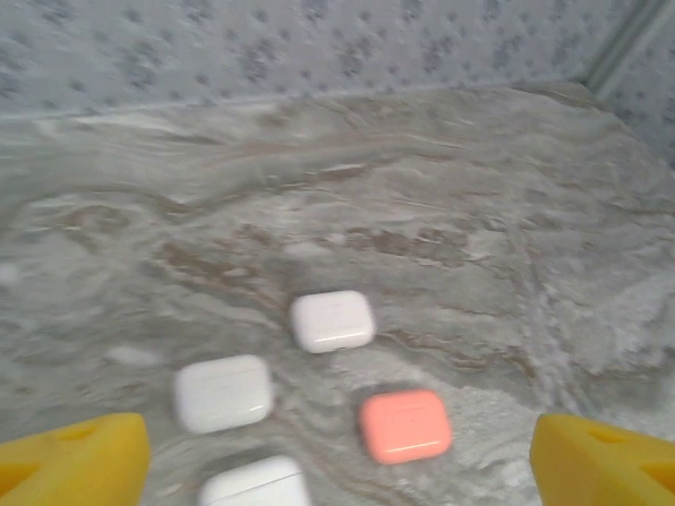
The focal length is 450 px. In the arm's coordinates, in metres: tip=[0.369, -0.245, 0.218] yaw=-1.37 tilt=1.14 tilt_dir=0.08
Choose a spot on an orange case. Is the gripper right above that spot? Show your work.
Orange case: at (406, 426)
Going straight down, the gripper lands: below the image
Gap right in the image ≈ 0.091 m
Gap up in the image ≈ 0.068 m
Image right, in the arm's axes = (cos(yaw), sin(yaw)) = (cos(-1.37), sin(-1.37)) = (0.199, -0.980)
Image up, in the arm's axes = (-sin(yaw), cos(yaw)) = (0.980, 0.199)
Move = gap right * image right + gap up * image up = 0.091 * (0.199, -0.980) + 0.068 * (0.980, 0.199) = (0.085, -0.076) m
Target = tip + move = (0.369, -0.245) + (0.085, -0.076) = (0.454, -0.321) m
Length of the move = sqrt(0.085^2 + (-0.076)^2) = 0.114 m
Lined up (within 0.02 m)? 0.114 >= 0.02, so no
